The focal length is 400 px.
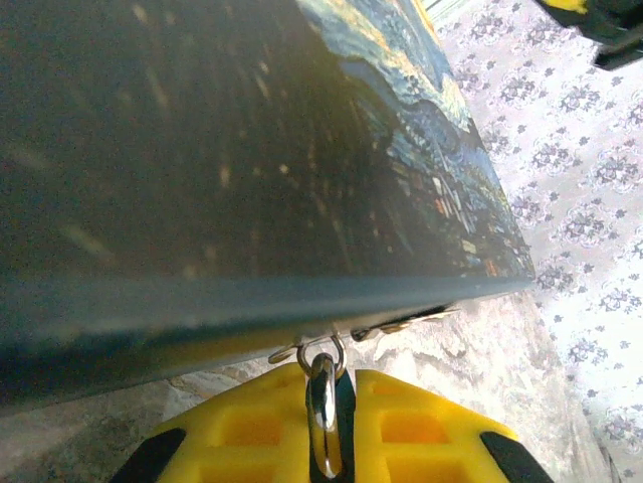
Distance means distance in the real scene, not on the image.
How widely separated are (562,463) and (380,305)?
0.423 meters

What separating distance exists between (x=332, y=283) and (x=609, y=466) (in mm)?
704

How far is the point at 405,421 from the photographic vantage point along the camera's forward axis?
70 millimetres

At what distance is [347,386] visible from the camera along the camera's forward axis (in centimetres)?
7.5

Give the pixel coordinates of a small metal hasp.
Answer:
(402, 324)

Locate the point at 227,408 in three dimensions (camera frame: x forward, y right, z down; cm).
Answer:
(7.1, -1.7, 3.0)

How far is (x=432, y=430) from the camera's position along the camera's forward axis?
0.069 meters

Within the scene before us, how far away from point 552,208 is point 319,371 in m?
0.611

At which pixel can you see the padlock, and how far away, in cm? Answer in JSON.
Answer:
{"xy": [324, 428], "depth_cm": 6.4}

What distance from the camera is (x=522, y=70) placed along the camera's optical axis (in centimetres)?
59.0

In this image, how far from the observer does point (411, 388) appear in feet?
0.256

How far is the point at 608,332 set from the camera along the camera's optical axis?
537 millimetres

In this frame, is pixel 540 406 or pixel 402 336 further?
pixel 540 406

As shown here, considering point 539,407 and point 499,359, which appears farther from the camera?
point 539,407

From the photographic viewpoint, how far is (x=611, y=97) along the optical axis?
1.739ft

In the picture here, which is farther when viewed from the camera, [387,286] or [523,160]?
[523,160]

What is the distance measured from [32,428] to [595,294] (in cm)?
64.5

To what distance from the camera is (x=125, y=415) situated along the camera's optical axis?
8.5cm

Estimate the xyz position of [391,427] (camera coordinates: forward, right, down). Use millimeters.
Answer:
(70, 13, 33)
